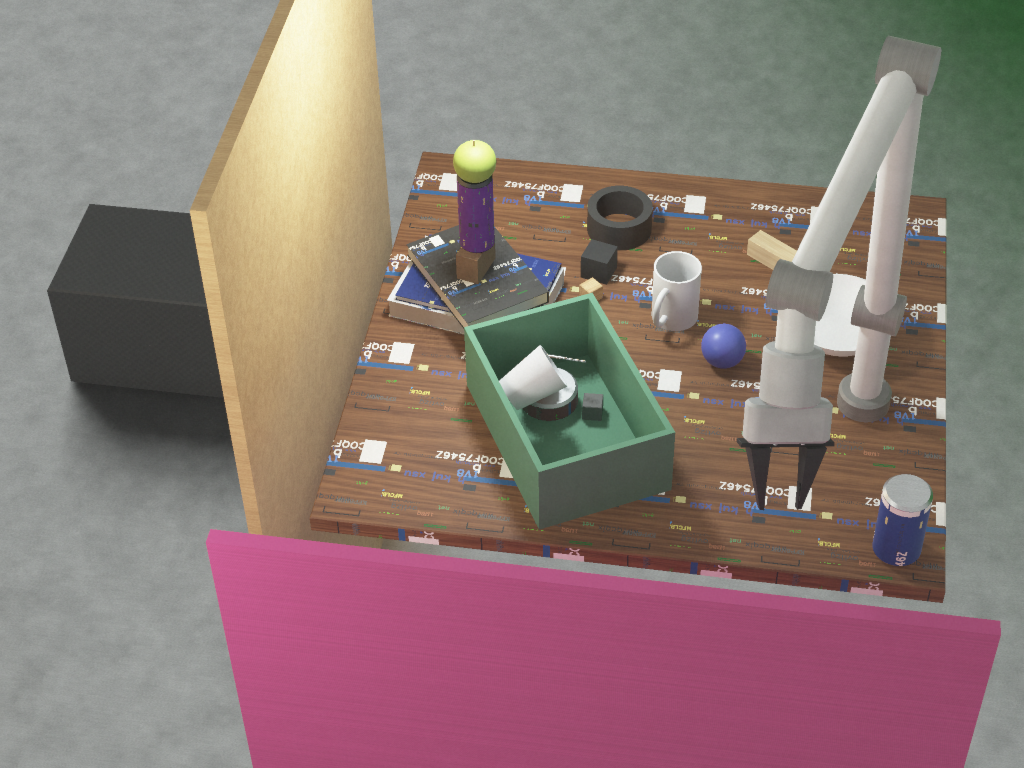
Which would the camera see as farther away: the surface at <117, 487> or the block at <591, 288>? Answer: the surface at <117, 487>
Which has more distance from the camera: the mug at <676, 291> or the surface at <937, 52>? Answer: the mug at <676, 291>
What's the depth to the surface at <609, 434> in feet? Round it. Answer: 9 feet
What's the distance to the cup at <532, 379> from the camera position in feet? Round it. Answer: 9 feet
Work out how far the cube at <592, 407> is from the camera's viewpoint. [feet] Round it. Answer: 9 feet
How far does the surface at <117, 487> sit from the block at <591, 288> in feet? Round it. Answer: 4 feet
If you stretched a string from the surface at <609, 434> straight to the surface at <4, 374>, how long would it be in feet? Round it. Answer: 6 feet
